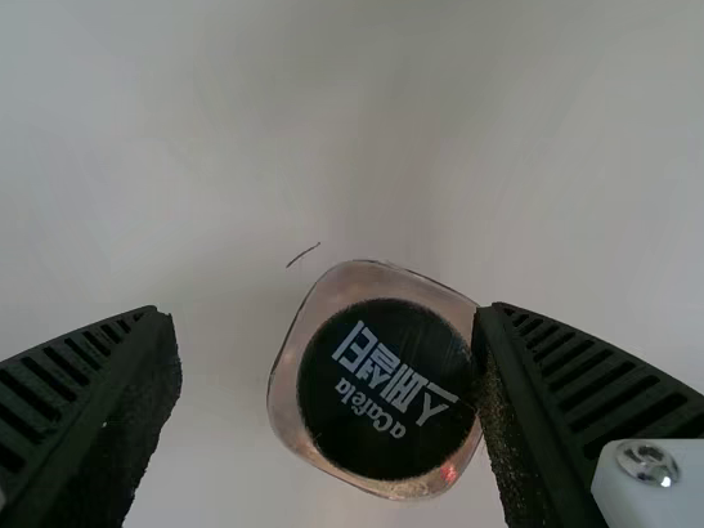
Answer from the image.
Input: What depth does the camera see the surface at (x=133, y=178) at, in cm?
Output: The camera is 28.6 centimetres from the surface at (x=133, y=178).
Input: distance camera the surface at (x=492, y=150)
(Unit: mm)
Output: Around 284 millimetres.
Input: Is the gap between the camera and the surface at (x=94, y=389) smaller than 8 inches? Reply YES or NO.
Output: YES.
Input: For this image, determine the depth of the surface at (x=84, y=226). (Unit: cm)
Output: Somewhere near 28.2 centimetres.
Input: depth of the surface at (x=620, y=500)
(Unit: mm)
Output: The surface at (x=620, y=500) sits about 62 millimetres away.
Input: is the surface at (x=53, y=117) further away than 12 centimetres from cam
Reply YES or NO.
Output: YES.
